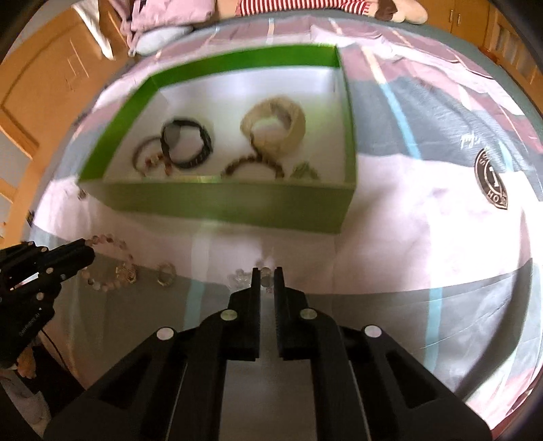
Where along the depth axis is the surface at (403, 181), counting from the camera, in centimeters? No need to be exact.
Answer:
That's 17 cm.
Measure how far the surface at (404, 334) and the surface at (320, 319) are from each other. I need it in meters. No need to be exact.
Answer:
Just about 0.11 m.
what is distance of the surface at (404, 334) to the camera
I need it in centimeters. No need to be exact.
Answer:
I'd estimate 12 cm.
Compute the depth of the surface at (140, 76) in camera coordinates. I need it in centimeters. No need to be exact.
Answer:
Somewhere near 42 cm.
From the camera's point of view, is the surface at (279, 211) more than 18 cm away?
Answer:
No.
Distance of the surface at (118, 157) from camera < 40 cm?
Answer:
Yes.
